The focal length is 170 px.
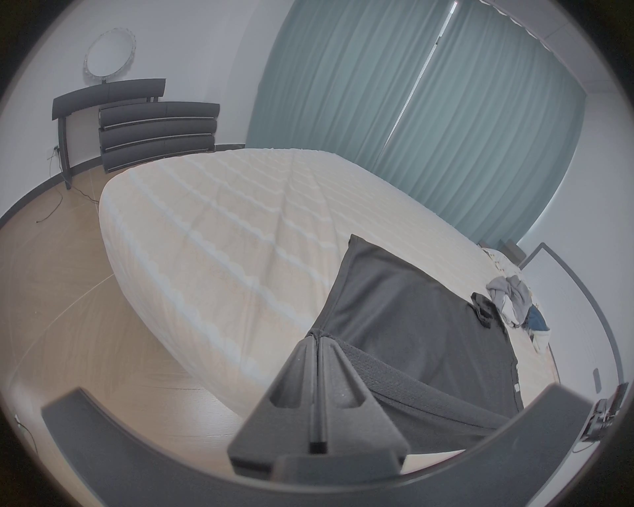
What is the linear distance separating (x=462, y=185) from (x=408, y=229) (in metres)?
1.319

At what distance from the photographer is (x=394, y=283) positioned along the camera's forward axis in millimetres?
298

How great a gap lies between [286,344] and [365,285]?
0.504 ft

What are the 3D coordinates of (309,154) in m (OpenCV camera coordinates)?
(-0.035, -0.554, 0.877)

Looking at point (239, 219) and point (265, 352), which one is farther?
point (239, 219)

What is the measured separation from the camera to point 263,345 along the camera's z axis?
6.26 inches

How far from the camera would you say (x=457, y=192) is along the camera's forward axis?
4.146 ft

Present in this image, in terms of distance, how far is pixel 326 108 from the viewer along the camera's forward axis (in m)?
1.404

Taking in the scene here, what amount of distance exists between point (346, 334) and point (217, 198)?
324 mm

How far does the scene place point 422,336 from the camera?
0.230 m

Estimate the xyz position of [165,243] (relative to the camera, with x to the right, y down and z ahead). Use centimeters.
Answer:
(-20.7, -1.5, 19.0)

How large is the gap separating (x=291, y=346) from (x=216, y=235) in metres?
0.187

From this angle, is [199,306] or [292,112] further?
[292,112]

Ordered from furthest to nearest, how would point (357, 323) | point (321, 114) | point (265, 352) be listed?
1. point (321, 114)
2. point (357, 323)
3. point (265, 352)

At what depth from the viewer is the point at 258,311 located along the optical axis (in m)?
0.182

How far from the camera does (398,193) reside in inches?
41.17

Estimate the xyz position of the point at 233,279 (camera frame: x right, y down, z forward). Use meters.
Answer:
(-0.101, 0.031, 0.196)

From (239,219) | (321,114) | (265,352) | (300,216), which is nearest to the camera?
(265,352)

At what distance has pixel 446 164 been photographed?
1.203 metres

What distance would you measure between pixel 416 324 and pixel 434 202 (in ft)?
5.351

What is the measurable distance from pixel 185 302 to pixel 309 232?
0.764ft

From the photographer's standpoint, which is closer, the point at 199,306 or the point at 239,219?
the point at 199,306

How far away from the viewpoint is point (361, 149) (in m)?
1.483
